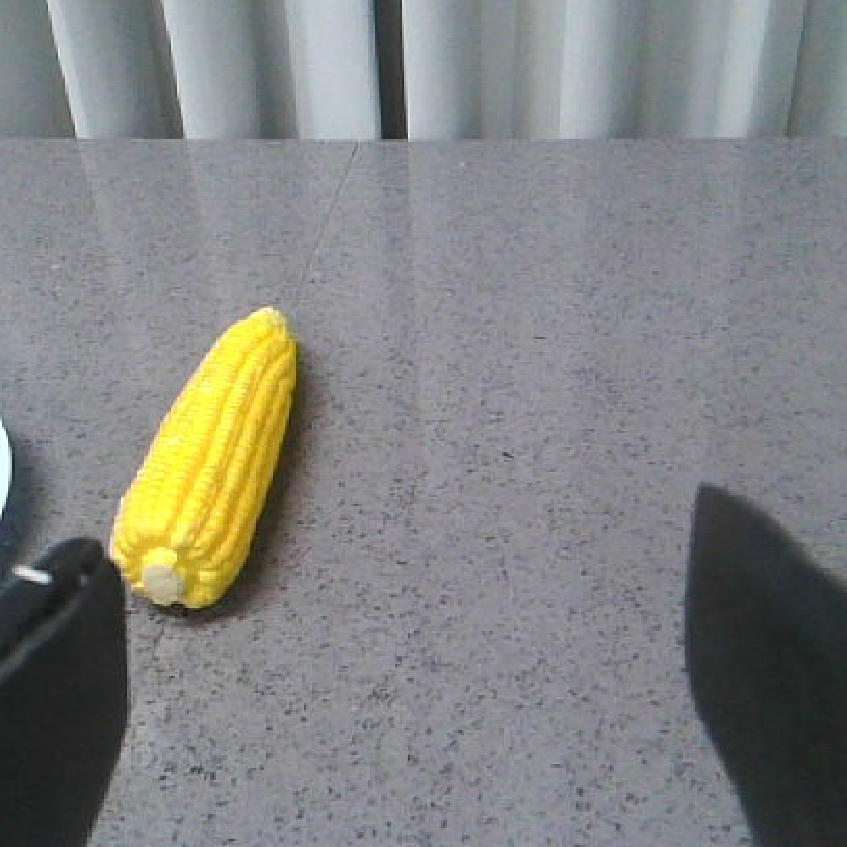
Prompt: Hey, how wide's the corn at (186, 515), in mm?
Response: Close to 47 millimetres.

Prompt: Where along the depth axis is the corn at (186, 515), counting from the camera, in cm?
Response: 36.2 centimetres from the camera.

